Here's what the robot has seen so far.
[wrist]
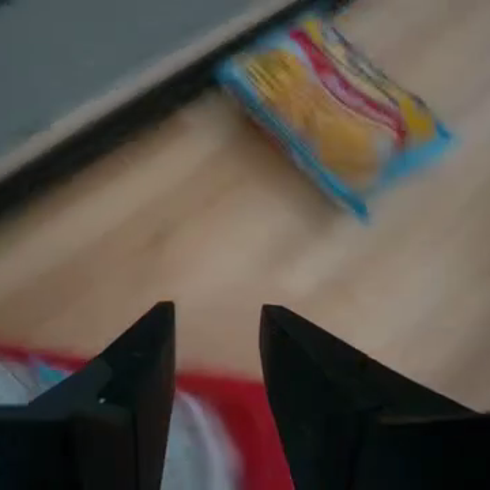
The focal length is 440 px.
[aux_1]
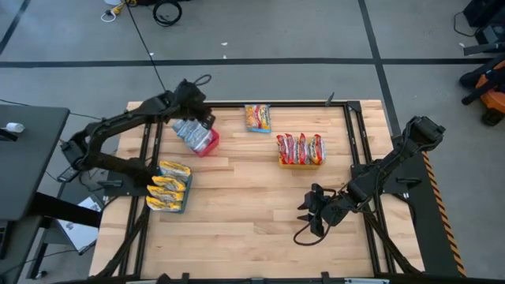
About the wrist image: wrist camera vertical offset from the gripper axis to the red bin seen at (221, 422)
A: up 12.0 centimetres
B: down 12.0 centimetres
B
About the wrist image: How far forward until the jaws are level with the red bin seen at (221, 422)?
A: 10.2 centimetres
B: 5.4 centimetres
A
